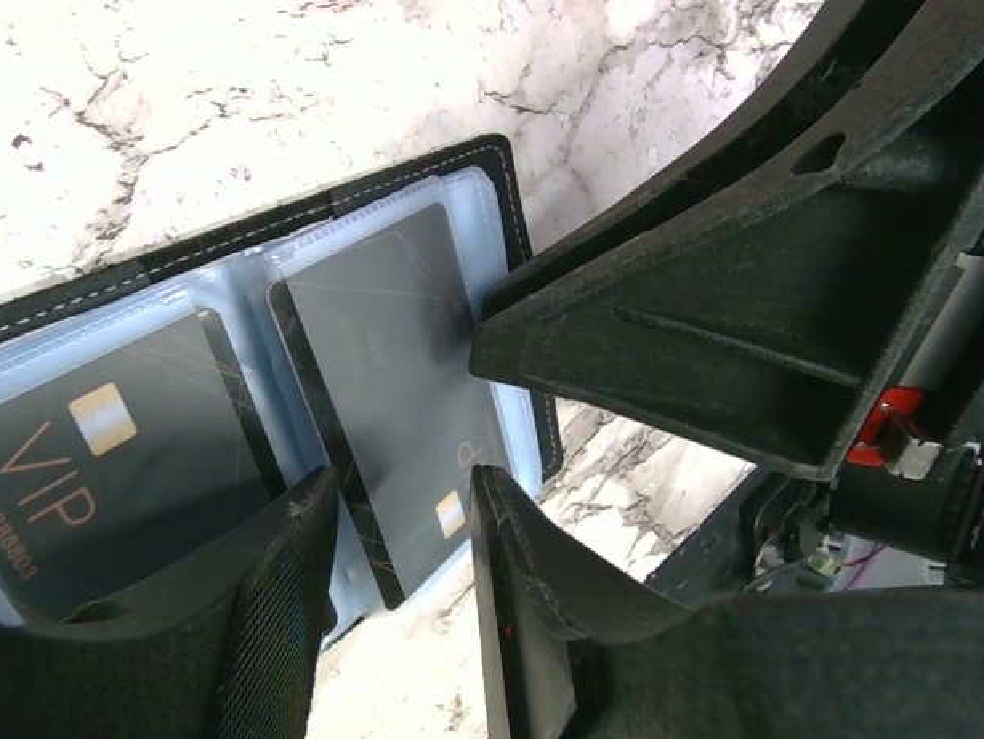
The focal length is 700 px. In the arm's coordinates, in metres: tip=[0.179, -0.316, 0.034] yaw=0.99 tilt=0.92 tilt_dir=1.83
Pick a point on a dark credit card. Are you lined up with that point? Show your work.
Dark credit card: at (385, 353)
Spot straight below the gripper: (364, 463)
Error right in the picture ≈ 0.007 m
Error up in the picture ≈ 0.024 m
Picture right, in the arm's axes = (cos(yaw), sin(yaw)) = (cos(0.99), sin(0.99)) = (0.549, 0.836)
Picture up, in the arm's axes = (-sin(yaw), cos(yaw)) = (-0.836, 0.549)
Move = error right × picture right + error up × picture up = 0.007 × (0.549, 0.836) + 0.024 × (-0.836, 0.549) = (-0.016, 0.019) m
Goal = tip + move = (0.179, -0.316) + (-0.016, 0.019) = (0.163, -0.297) m
Distance to move = √((-0.016)² + 0.019²) = 0.025 m
Lined up (within 0.02 m)? 0.025 ≥ 0.02, so no
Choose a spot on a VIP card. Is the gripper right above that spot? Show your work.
VIP card: at (72, 465)
Spot straight below the gripper: (364, 463)
Error right in the picture ≈ -0.060 m
Error up in the picture ≈ 0.012 m
Picture right, in the arm's axes = (cos(yaw), sin(yaw)) = (cos(0.99), sin(0.99)) = (0.549, 0.836)
Picture up, in the arm's axes = (-sin(yaw), cos(yaw)) = (-0.836, 0.549)
Move = error right × picture right + error up × picture up = -0.060 × (0.549, 0.836) + 0.012 × (-0.836, 0.549) = (-0.043, -0.044) m
Goal = tip + move = (0.179, -0.316) + (-0.043, -0.044) = (0.136, -0.360) m
Distance to move = √((-0.043)² + (-0.044)²) = 0.062 m
Lined up (within 0.02 m)? 0.062 ≥ 0.02, so no
